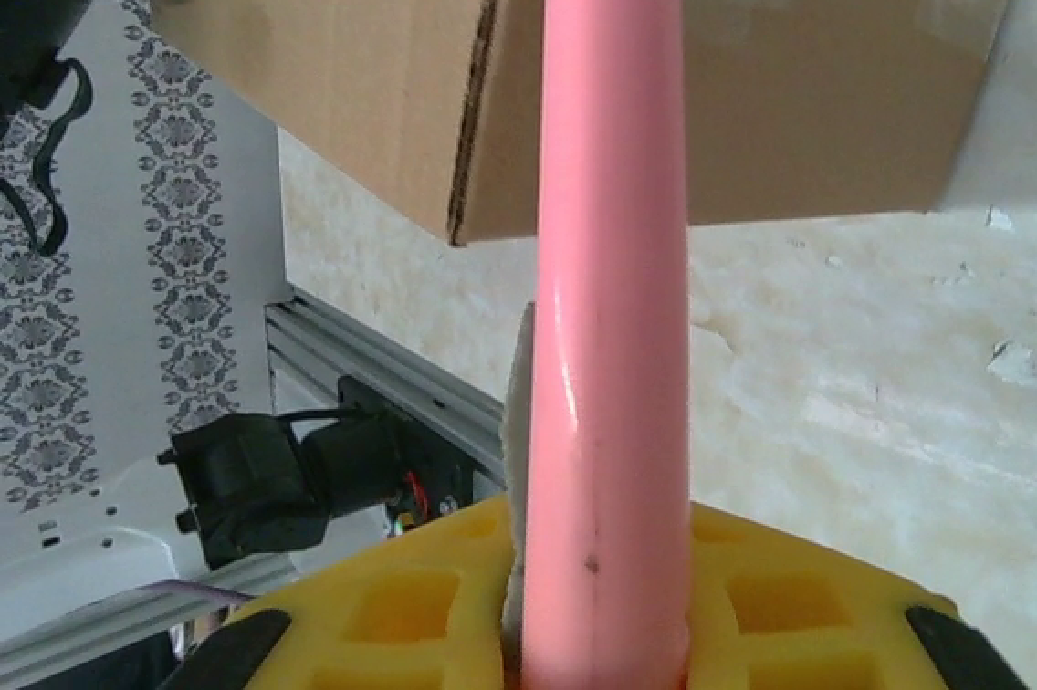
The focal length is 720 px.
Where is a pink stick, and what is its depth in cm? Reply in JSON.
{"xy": [607, 595], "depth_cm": 5.3}
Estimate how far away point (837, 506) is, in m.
0.261
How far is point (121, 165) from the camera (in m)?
0.668
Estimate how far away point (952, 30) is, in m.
0.183
